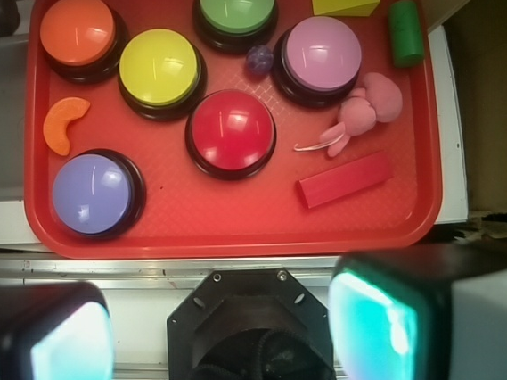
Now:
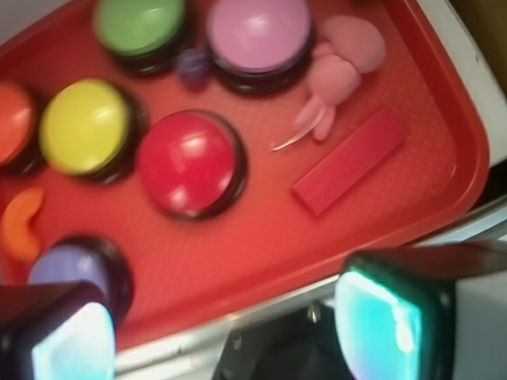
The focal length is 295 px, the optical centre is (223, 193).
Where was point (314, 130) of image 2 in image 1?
[329, 147]
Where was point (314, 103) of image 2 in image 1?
[339, 128]
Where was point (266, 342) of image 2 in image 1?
[237, 287]
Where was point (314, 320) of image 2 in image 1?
[281, 279]
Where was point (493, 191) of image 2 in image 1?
[430, 240]
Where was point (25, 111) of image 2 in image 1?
[106, 31]
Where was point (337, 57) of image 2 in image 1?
[367, 102]
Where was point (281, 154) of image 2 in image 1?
[298, 155]
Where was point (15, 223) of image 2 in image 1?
[56, 121]
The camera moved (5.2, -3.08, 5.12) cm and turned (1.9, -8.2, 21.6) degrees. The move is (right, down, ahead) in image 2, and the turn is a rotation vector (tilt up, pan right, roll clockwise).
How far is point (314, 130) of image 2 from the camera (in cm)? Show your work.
Match in image 1: (329, 147)
Lens distortion: small
With the camera's turn undone = (329, 147) rotated by (-1.9, 8.2, -21.6) degrees = (353, 109)
Parallax in x = 353 − 314 = 39 px
Pixels from centre = 353 − 223 = 130 px
Depth = (focal length × move right − pixels from centre × move ahead) / parallax = (295 × 5.2 − 130 × 5.12) / 39 = (1534 − 665.6) / 39 = 868.4 / 39 = 22.3 cm
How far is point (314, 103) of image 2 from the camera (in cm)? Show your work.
Match in image 1: (339, 128)
Lens distortion: small
With the camera's turn undone = (339, 128) rotated by (-1.9, 8.2, -21.6) degrees = (356, 86)
Parallax in x = 356 − 314 = 42 px
Pixels from centre = 356 − 223 = 133 px
Depth = (focal length × move right − pixels from centre × move ahead) / parallax = (295 × 5.2 − 133 × 5.12) / 42 = (1534 − 680.96) / 42 = 853.04 / 42 = 20.3 cm
